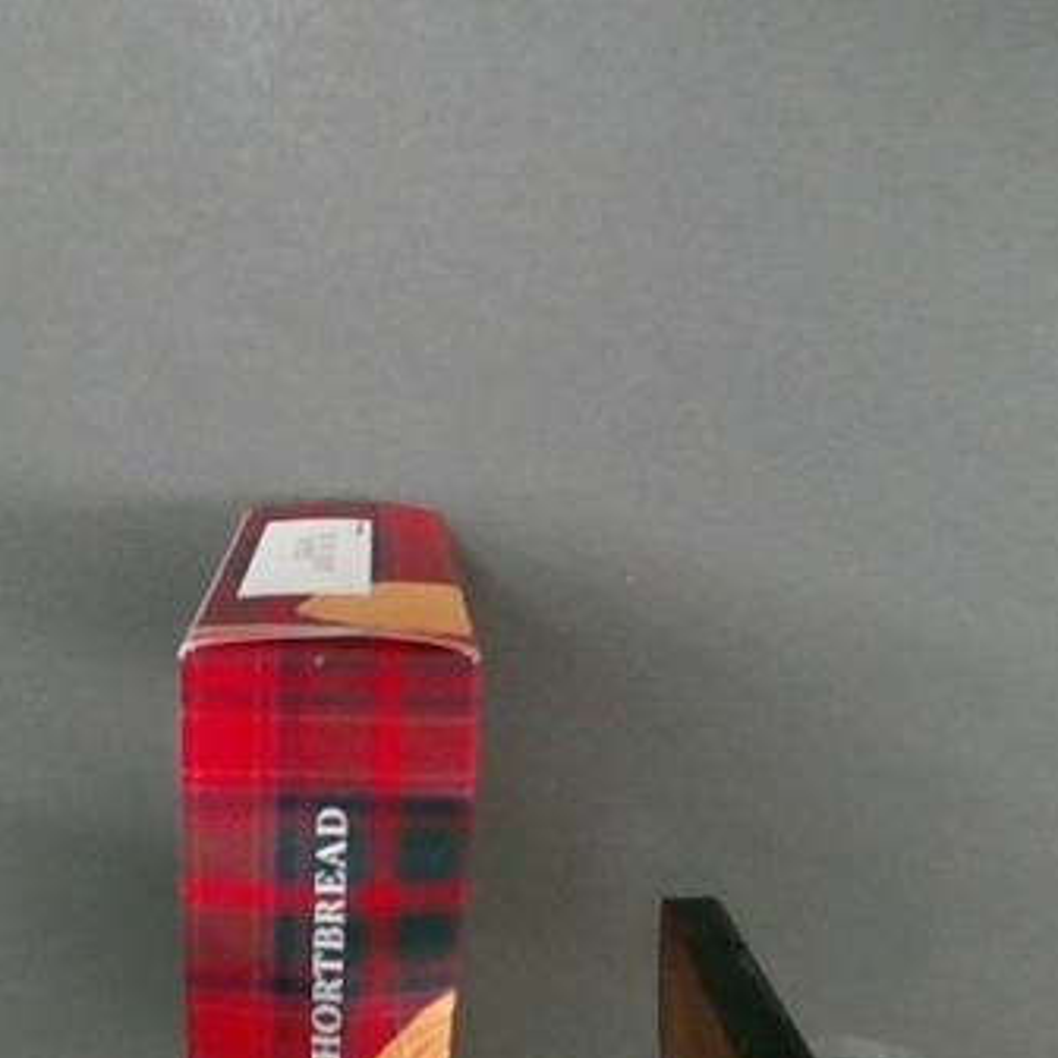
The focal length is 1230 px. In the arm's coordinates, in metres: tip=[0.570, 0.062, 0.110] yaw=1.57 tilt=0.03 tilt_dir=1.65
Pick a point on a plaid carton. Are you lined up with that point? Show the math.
Plaid carton: at (329, 883)
Spot straight below the gripper: (294, 890)
Error right in the picture ≈ 0.005 m
Error up in the picture ≈ 0.001 m
Picture right, in the arm's axes = (cos(yaw), sin(yaw)) = (cos(1.57), sin(1.57)) = (0.001, 1.000)
Picture up, in the arm's axes = (-sin(yaw), cos(yaw)) = (-1.000, 0.001)
Move = error right × picture right + error up × picture up = 0.005 × (0.001, 1.000) + 0.001 × (-1.000, 0.001) = (-0.001, 0.005) m
Goal = tip + move = (0.570, 0.062) + (-0.001, 0.005) = (0.569, 0.067) m
Length of the move = √((-0.001)² + 0.005²) = 0.005 m
Lined up (within 0.02 m)? 0.005 < 0.02, so yes
